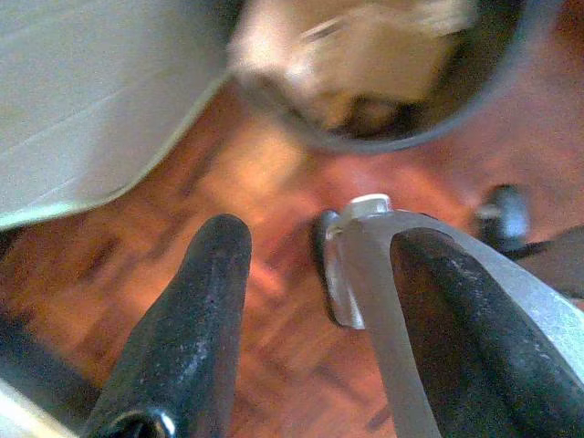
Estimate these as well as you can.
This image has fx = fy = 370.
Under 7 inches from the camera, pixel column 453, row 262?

Yes.

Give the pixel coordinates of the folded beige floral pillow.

No folded beige floral pillow in view, so I can't say.

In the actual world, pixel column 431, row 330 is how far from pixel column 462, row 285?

0.6 inches.

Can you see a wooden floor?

Yes.

